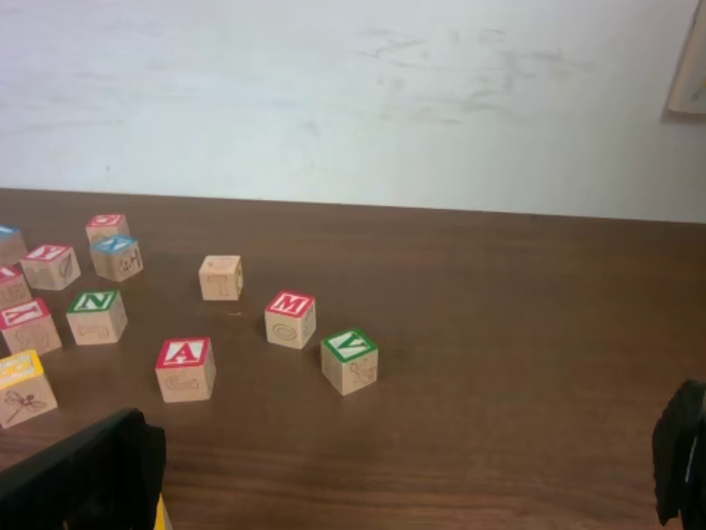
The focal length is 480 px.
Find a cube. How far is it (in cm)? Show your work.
Position in the image: (16, 390)
Endpoints: (5, 358), (29, 419)
Span in the image = √((29 − 5)² + (419 − 358)²) = 66 px
Actual span ≈ 4.1 cm
Depth = focal length × actual span ÷ span in the image = 480 × 4.1 ÷ 66 = 29.8 cm
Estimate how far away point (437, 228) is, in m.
0.574
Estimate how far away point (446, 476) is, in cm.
28.1
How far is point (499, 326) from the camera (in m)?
0.412
